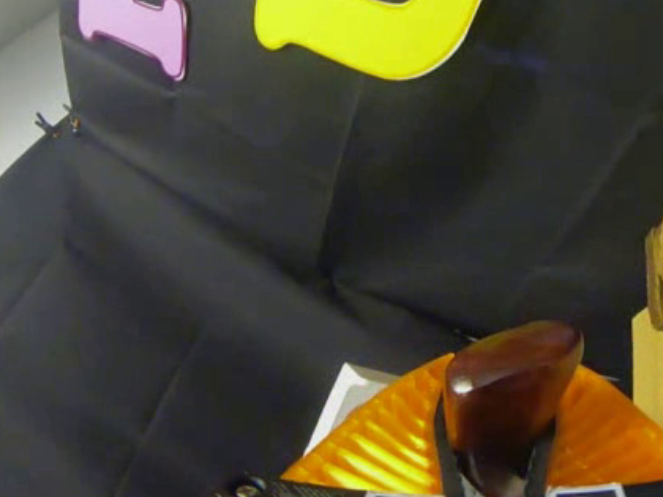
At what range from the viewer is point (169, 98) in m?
0.868

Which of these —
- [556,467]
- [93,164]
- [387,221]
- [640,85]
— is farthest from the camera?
[93,164]

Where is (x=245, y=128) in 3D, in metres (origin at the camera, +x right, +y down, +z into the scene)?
(-0.151, -0.218, 0.829)

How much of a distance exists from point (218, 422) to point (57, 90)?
0.964m

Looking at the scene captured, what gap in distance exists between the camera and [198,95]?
83.3cm

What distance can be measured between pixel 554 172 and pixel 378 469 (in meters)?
0.623

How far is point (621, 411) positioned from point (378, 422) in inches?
2.09

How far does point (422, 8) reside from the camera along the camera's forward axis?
54.2 centimetres

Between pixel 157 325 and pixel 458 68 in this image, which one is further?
pixel 157 325

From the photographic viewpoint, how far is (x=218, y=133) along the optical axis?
0.862m

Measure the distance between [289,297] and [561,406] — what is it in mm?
845

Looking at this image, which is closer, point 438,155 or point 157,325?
point 438,155

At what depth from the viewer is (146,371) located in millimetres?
1183

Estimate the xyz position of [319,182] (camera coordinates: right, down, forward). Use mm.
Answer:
(-20, -120, 824)

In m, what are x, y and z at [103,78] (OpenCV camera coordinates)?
(-0.497, -0.350, 0.927)

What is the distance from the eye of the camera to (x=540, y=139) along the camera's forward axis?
0.595 meters

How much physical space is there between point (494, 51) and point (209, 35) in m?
0.470

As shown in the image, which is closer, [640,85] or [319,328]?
[640,85]

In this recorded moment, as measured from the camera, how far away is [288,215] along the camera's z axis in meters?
0.895

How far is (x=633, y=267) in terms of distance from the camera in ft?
2.169

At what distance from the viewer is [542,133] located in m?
0.587

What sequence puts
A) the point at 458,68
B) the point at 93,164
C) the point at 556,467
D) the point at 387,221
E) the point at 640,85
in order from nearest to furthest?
the point at 556,467 → the point at 640,85 → the point at 458,68 → the point at 387,221 → the point at 93,164

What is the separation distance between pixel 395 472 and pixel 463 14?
577mm
